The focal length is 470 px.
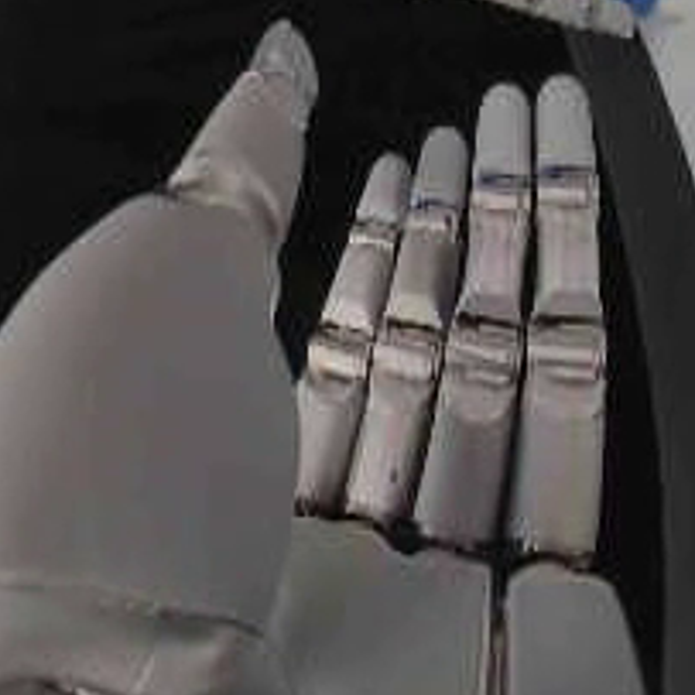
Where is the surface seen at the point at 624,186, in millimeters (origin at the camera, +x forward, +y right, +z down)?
(286, 192, -78)

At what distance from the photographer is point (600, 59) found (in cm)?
29.6

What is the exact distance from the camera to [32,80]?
0.745 metres

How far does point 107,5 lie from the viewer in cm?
77.1

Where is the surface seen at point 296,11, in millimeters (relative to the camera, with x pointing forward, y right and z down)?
(714, -74, -460)

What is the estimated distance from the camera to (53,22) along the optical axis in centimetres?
78.1

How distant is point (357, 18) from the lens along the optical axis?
0.700 meters

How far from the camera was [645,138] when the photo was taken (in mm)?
258

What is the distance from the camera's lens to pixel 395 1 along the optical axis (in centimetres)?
69.8

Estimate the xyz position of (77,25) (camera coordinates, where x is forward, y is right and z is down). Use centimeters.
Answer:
(76.8, -56.0, -53.9)

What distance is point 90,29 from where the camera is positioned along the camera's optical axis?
762 millimetres

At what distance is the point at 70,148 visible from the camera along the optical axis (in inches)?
27.41
